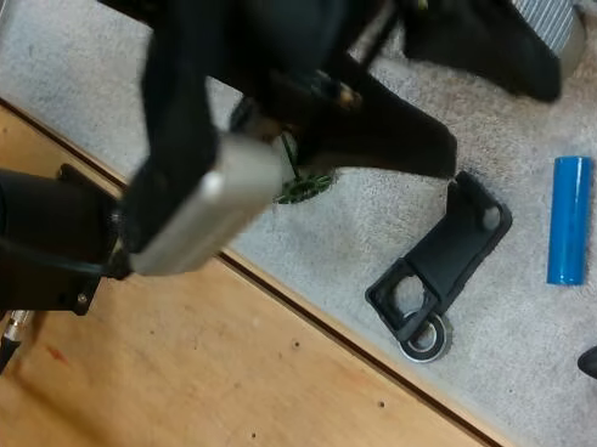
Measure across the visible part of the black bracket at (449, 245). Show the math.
True size ≈ 9.1 cm
Opposite edges: (387, 326), (488, 195)
Size in pixels = √((488 - 387)² + (326 - 195)²) = 165 px
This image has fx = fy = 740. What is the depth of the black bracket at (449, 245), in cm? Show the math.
Distance from the camera = focal length · true size / size in pixels = 740 · 9.1 / 165 = 40.8 cm
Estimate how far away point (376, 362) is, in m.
0.445
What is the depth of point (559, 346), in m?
0.389
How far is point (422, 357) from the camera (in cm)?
42.0
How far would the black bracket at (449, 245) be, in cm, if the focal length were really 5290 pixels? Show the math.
Distance from the camera = focal length · true size / size in pixels = 5290 · 9.1 / 165 = 291.8 cm
